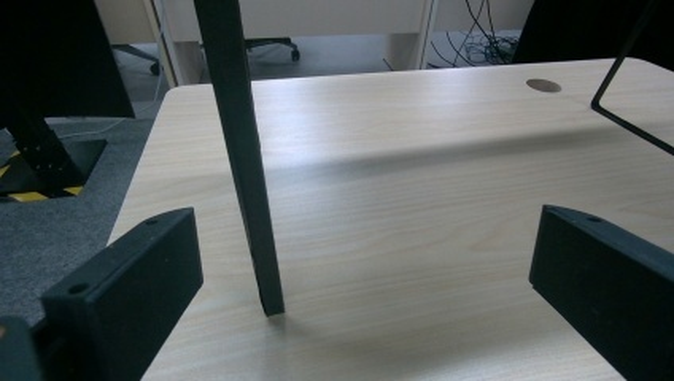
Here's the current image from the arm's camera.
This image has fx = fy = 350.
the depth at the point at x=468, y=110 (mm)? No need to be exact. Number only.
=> 432
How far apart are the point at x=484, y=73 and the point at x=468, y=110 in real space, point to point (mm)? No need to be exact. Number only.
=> 133
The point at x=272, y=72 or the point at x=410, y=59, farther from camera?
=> point at x=272, y=72
